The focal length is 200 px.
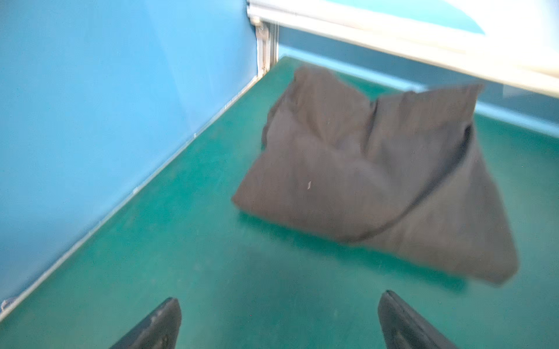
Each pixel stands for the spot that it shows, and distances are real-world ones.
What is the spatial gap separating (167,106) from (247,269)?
0.701 feet

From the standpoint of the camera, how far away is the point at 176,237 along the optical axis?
7.41 inches

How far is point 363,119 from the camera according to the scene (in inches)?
8.97

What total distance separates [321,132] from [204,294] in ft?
0.61

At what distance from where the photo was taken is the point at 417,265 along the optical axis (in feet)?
0.60

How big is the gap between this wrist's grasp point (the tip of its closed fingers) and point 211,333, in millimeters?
95

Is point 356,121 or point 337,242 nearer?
point 337,242

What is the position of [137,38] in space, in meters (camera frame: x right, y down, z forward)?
(-0.141, -0.136, 0.197)

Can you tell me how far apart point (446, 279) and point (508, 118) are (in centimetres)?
30.2

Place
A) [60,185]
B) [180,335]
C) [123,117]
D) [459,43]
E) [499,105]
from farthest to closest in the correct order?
1. [499,105]
2. [459,43]
3. [123,117]
4. [60,185]
5. [180,335]

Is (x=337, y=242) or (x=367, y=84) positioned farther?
(x=367, y=84)

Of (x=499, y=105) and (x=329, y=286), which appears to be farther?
(x=499, y=105)

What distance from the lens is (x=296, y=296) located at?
16.6cm

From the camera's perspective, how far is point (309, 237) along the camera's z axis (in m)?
0.19

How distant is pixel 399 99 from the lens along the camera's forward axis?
22.9 centimetres

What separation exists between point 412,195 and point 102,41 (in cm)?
31.2

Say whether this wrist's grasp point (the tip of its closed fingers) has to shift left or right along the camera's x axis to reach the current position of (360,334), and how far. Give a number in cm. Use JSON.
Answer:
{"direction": "right", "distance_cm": 6.8}

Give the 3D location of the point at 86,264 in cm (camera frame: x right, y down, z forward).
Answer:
(-16.8, 6.8, 17.2)

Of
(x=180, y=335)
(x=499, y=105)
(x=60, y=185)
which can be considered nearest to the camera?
(x=180, y=335)

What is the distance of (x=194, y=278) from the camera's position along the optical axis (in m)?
0.17

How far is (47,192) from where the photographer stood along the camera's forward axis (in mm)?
175

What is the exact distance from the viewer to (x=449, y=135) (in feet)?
0.70

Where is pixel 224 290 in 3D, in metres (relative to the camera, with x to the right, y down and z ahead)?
(-0.044, 0.087, 0.166)

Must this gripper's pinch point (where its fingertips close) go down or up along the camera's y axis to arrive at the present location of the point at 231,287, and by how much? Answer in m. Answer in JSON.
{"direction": "down", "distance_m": 0.034}

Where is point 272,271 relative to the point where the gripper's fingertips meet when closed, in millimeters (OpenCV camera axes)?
(-3, 25, 81)

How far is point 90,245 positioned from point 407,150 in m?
0.33

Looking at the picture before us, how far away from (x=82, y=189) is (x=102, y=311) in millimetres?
115
